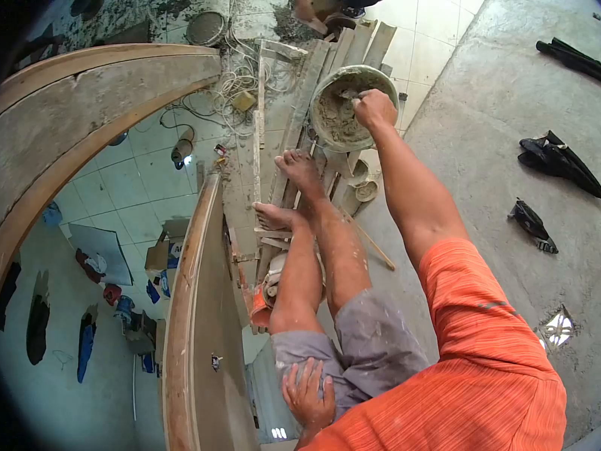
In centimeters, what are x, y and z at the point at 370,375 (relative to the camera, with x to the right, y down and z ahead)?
(12.3, 28.0, 35.1)

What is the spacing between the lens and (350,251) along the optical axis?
513 millimetres

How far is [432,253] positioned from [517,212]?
121.8 cm

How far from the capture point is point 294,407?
14.67 inches

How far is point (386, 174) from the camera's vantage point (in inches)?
14.00

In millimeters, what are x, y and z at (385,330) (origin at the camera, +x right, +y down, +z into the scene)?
(156, 199, 382)

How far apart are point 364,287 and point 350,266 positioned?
2.31 inches

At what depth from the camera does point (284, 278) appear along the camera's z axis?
2.051 ft

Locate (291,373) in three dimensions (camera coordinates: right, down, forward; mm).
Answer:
(-27, 311, 418)

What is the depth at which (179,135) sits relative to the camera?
1549mm

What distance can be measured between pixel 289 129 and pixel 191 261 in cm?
83.2

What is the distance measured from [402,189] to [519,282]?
1219 millimetres

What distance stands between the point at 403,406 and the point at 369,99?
0.506 m

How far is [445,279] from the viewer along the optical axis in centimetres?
19.7

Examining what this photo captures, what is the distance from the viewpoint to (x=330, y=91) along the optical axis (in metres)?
0.565

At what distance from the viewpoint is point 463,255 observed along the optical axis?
0.197 m

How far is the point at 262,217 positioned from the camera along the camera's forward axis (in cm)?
83.1

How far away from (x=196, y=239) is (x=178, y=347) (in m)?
0.640
